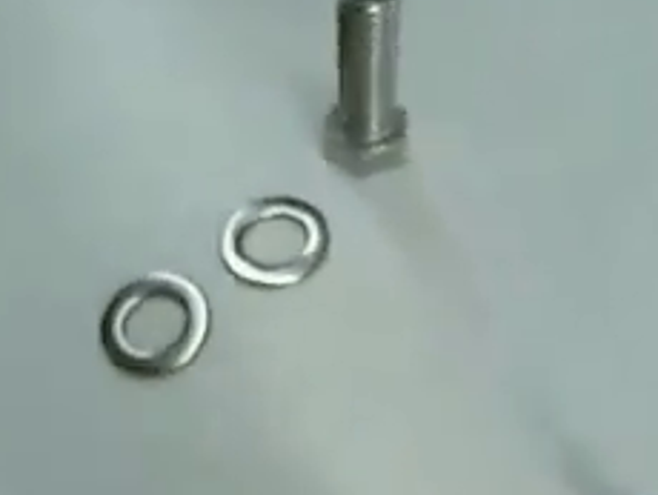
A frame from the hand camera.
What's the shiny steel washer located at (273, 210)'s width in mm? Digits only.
36

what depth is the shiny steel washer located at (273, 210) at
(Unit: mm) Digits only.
208

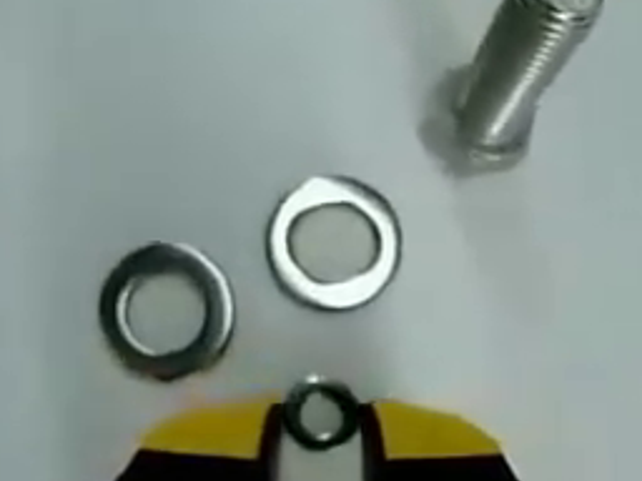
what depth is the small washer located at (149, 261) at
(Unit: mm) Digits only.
137

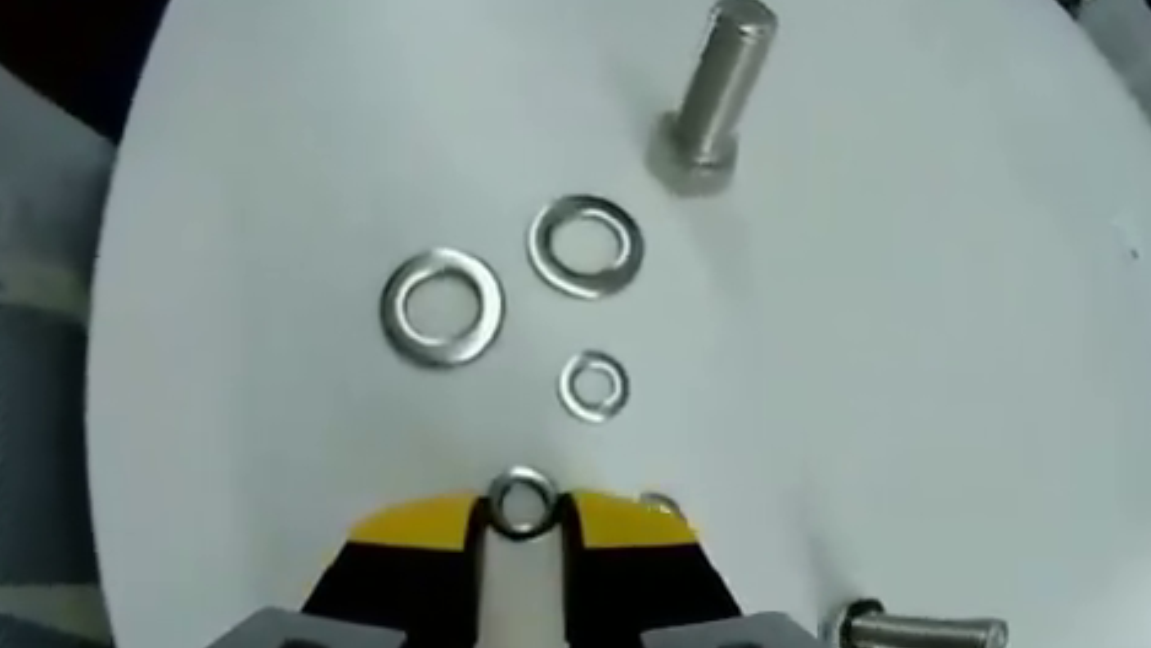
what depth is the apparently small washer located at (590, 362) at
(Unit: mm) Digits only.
143

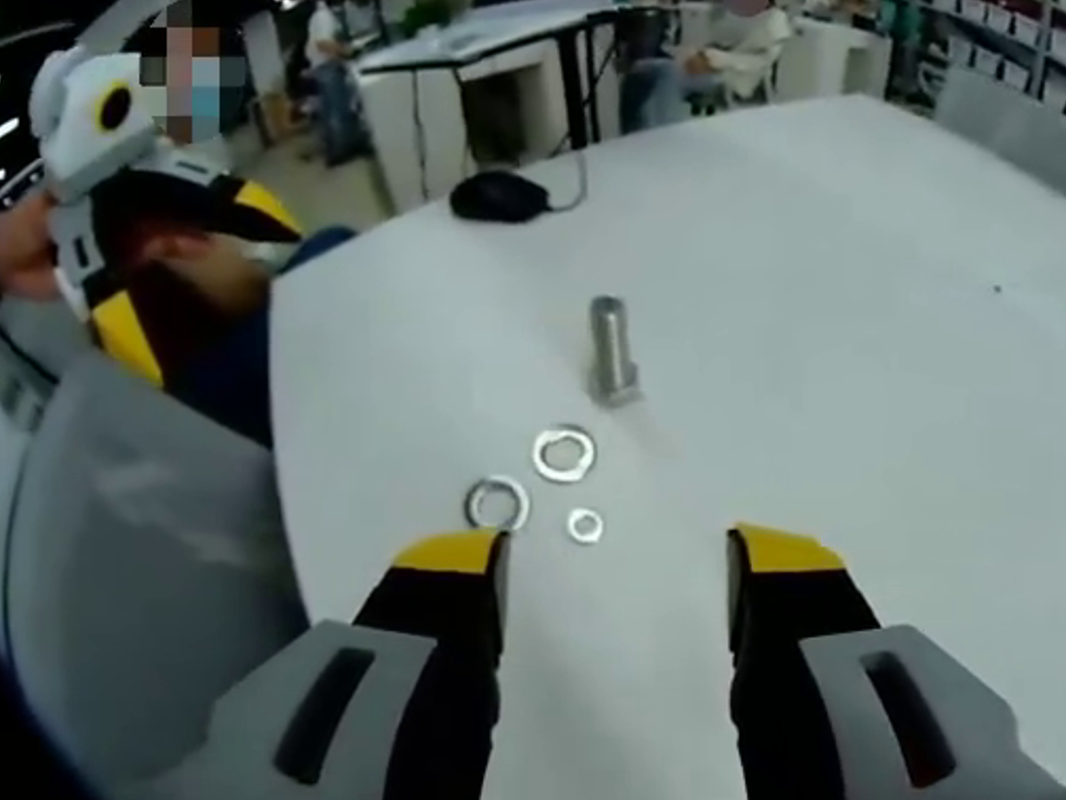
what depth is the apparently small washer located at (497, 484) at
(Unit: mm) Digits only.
231

